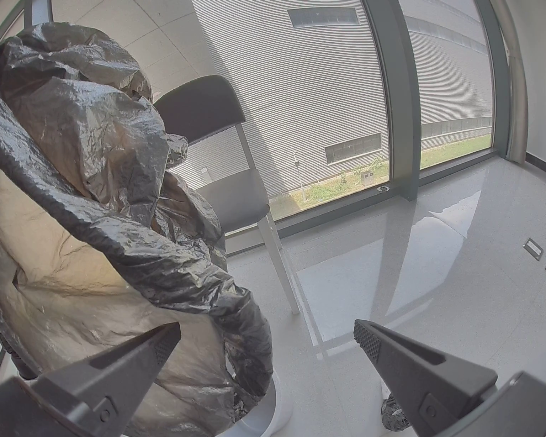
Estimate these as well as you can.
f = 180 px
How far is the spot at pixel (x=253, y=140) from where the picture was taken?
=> Around 80 cm.
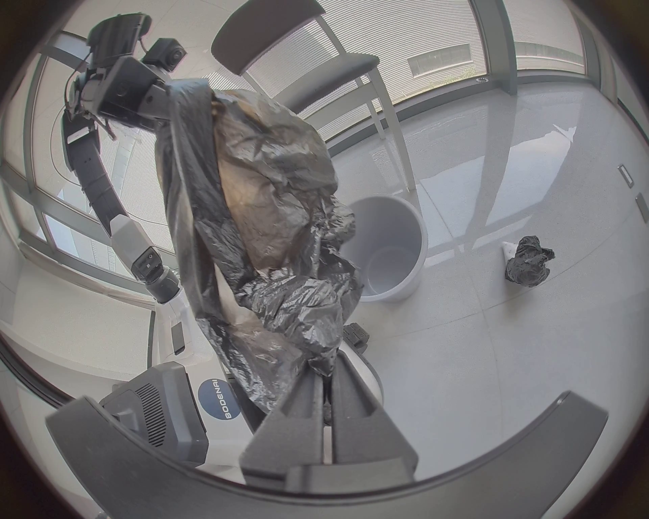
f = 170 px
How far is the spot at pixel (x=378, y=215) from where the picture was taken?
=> Around 39 cm.
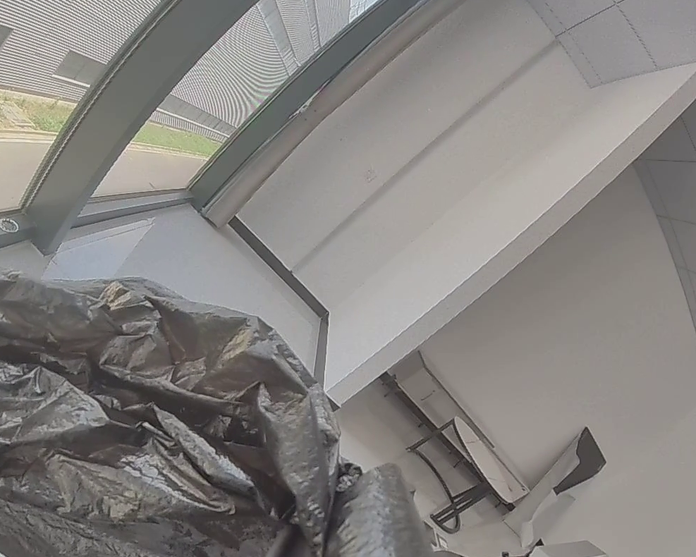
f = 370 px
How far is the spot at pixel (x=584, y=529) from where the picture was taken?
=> Around 302 cm.
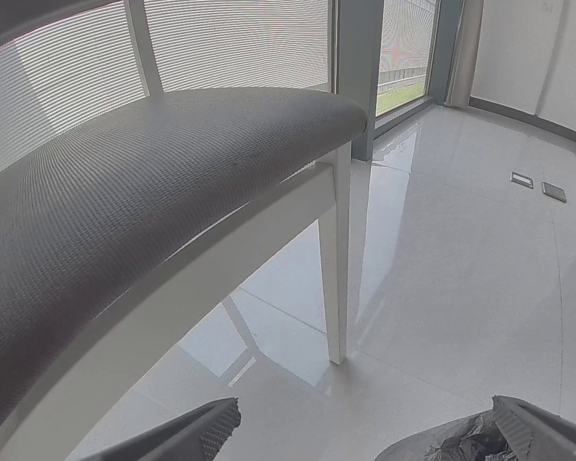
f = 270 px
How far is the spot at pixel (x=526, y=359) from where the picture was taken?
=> Around 38 cm.
